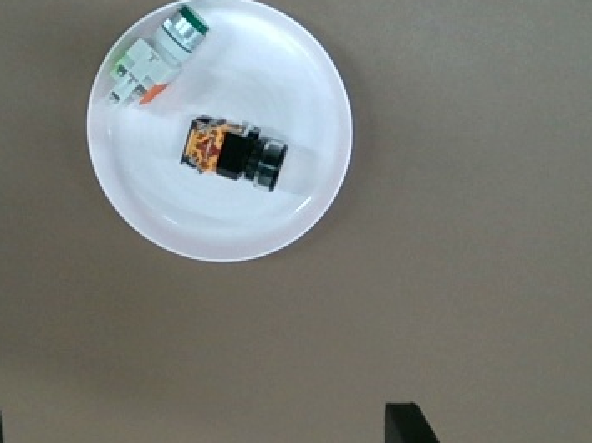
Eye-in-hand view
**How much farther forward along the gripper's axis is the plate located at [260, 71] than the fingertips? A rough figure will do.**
0.29 m

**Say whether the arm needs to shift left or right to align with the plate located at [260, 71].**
right

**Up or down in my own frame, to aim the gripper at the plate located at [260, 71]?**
up

